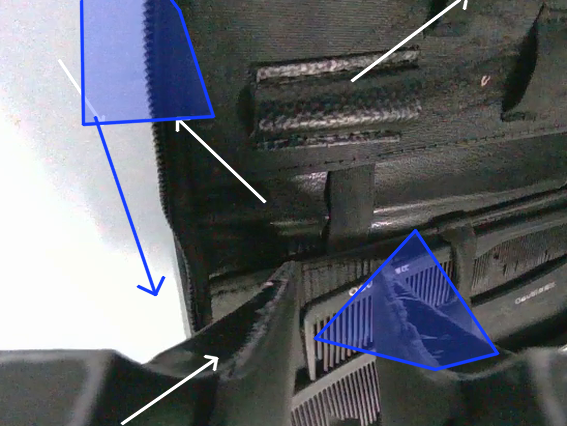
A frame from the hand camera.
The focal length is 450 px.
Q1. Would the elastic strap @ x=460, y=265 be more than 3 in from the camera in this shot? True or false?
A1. True.

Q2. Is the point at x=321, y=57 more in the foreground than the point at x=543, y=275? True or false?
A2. True.

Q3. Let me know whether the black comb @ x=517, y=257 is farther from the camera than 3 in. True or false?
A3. True.

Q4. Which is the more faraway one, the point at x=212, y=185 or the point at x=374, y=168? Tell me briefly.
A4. Looks like the point at x=374, y=168.

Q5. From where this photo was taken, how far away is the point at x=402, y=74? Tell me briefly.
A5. Somewhere near 5.2 in.

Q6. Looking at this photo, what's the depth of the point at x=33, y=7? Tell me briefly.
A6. 4.7 in.

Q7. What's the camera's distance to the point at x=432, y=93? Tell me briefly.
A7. Roughly 5.6 in from the viewpoint.

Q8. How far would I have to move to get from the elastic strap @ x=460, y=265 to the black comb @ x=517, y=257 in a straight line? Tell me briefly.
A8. About 1.6 in.

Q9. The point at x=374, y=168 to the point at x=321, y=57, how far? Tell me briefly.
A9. Roughly 1.8 in.

